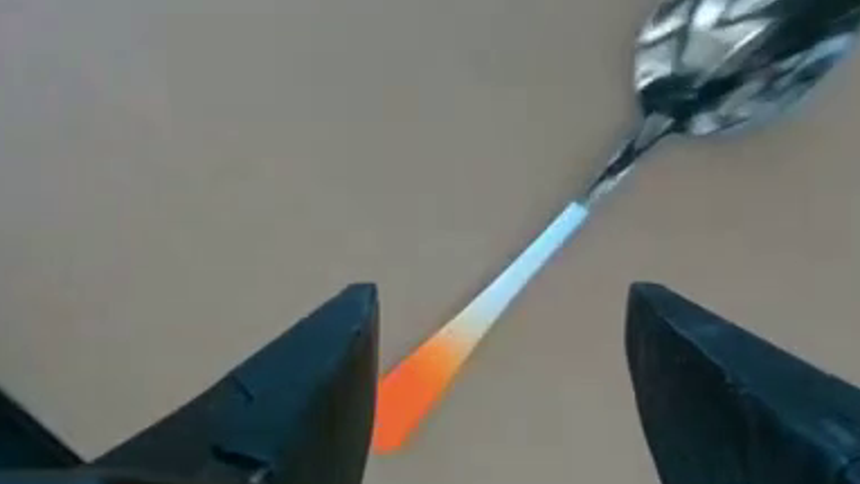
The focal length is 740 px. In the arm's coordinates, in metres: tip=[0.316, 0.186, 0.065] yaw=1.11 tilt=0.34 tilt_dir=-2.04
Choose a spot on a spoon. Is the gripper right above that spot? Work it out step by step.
Spoon: pixel (681, 91)
Where the gripper would land: (602, 170)
Offset right in the image ≈ 0.016 m
Offset up in the image ≈ 0.022 m
Image right, in the arm's axes = (cos(yaw), sin(yaw)) = (cos(1.11), sin(1.11)) = (0.445, 0.896)
Image up, in the arm's axes = (-sin(yaw), cos(yaw)) = (-0.896, 0.445)
Move = offset right · image right + offset up · image up = 0.016 · (0.445, 0.896) + 0.022 · (-0.896, 0.445) = (-0.013, 0.024) m
Target = tip + move = (0.316, 0.186) + (-0.013, 0.024) = (0.303, 0.210) m
Length of the move = √((-0.013)² + 0.024²) = 0.027 m
Lined up (within 0.02 m)? 0.027 ≥ 0.02, so no
